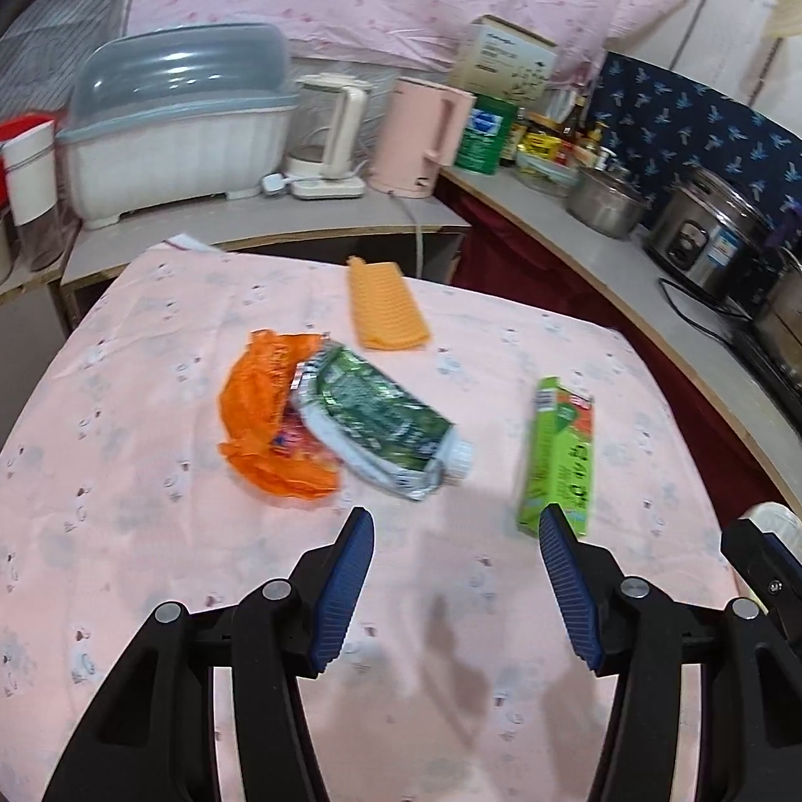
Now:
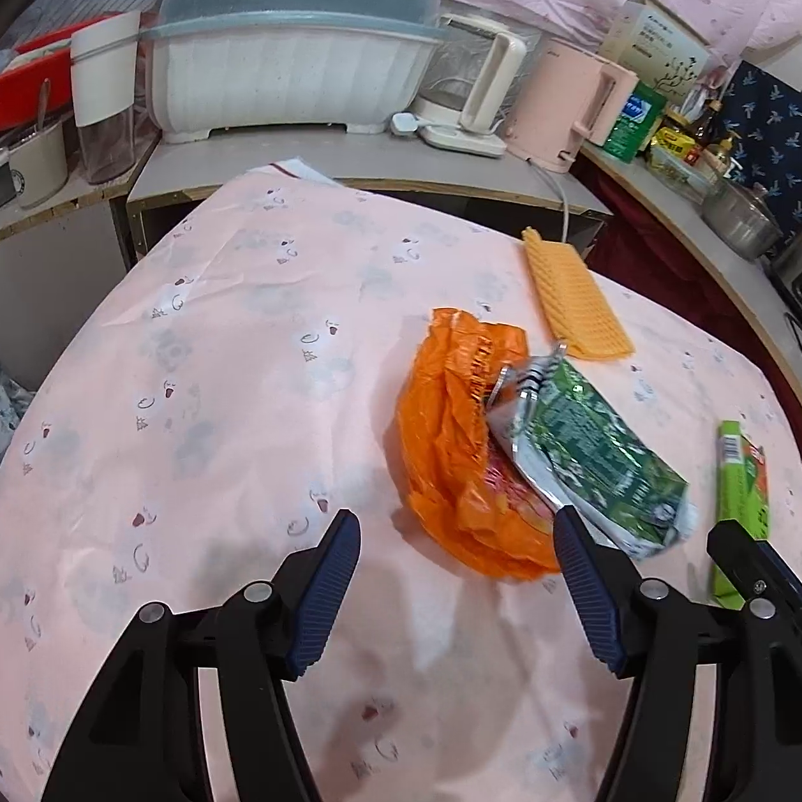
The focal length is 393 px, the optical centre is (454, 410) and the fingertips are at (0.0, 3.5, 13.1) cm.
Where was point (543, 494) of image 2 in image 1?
[327, 445]
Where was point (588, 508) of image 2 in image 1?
[364, 452]
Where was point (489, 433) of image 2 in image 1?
[287, 408]
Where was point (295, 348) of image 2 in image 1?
[173, 375]
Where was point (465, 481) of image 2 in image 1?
[266, 439]
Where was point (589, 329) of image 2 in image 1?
[391, 325]
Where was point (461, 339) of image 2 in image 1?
[265, 348]
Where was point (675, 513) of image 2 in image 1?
[438, 447]
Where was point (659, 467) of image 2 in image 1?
[432, 417]
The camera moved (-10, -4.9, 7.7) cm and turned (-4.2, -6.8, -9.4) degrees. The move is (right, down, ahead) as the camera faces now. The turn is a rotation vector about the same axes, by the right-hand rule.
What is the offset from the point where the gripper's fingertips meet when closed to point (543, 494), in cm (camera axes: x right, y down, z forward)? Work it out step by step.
Same point in image 1: (327, 445)
Lens distortion: small
With the camera's turn undone = (327, 445) rotated by (4.2, 6.8, 9.4) degrees = (375, 399)
Shift in x = 375 - 543 = -168 px
Pixels from centre = 375 - 454 = -79 px
Depth = (focal length × move right - pixels from centre × move ahead) / shift = (393 × (-10) - (-79) × 7.7) / (-168) = (-3930 - (-608.3)) / (-168) = -3321.7 / (-168) = 19.8 cm
Right of the camera ≈ 4.6 cm
Down from the camera ≈ 4.4 cm
Offset = (right, down, depth) - fingertips = (4.6, 4.4, 19.8) - (0.0, 3.5, 13.1) = (4.6, 0.9, 6.7) cm
If I closed now, would that point be between the fingertips? no
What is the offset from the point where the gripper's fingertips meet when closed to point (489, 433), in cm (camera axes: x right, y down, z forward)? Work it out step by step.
Same point in image 1: (287, 408)
Lens distortion: too large to triangulate
Depth ≈ 20.2 cm
Right of the camera = (x - centre x) × depth / focal length = (489 - 454) × 20.2 / 393 = 1.8 cm
Down from the camera = (y - centre y) × depth / focal length = (433 - 410) × 20.2 / 393 = 1.2 cm
Offset = (right, down, depth) - fingertips = (1.8, 1.2, 20.2) - (0.0, 3.5, 13.1) = (1.8, -2.3, 7.1) cm
If I closed now, would that point be between the fingertips? no
